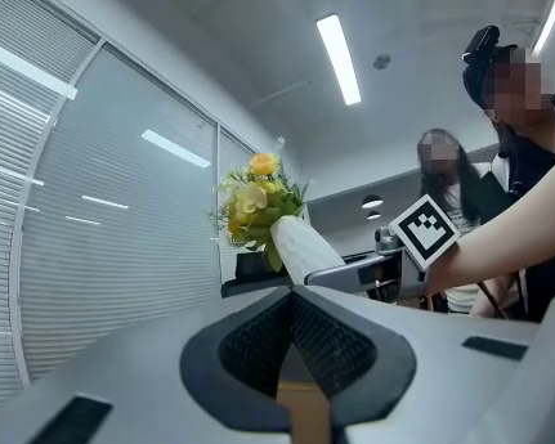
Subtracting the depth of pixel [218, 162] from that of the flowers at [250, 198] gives -1221mm.
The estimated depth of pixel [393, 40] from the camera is 1692mm.
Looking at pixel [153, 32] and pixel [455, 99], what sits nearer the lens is pixel [153, 32].
